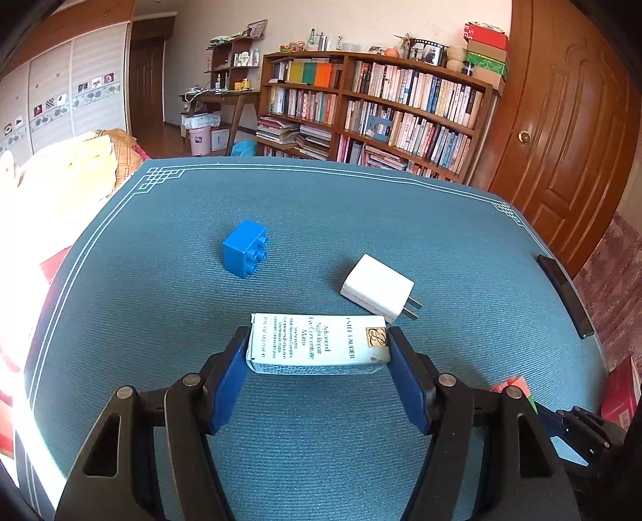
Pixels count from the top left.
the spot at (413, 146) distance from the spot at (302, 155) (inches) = 31.3
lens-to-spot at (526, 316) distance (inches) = 8.0
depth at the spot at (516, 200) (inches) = 37.6
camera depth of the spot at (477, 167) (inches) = 41.4
